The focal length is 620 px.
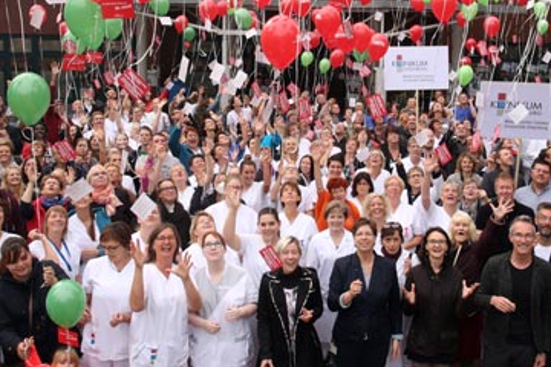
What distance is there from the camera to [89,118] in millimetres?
10978

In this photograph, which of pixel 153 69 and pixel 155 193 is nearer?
pixel 155 193

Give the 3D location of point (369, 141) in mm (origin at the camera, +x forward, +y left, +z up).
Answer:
(8909, -1379, 616)

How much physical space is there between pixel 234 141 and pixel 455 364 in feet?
15.7

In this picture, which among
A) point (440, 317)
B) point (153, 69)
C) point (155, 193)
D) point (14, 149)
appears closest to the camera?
point (440, 317)

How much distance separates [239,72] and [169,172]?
6.26ft

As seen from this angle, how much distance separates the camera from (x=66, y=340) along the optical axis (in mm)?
4101

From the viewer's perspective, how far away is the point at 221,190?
630 cm

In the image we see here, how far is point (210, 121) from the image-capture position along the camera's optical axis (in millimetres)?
9363

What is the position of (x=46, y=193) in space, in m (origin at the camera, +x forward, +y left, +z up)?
(5.62, 1.92, -0.06)

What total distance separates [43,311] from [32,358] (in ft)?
1.07

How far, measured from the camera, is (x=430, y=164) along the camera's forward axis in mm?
5948

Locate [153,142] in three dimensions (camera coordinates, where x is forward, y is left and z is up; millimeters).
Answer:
(6902, 1288, 457)

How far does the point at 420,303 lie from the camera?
436 centimetres

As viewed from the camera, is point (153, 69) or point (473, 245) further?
point (153, 69)

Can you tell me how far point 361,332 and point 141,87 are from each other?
3989 millimetres

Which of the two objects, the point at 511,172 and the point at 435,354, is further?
the point at 511,172

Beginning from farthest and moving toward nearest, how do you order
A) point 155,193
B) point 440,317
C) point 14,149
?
point 14,149
point 155,193
point 440,317

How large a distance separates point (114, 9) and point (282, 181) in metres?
2.22

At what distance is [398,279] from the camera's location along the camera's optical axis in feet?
15.3

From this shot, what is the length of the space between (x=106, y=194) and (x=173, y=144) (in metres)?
3.30

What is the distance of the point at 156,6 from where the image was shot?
11.4 meters

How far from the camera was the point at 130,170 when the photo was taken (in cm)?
791
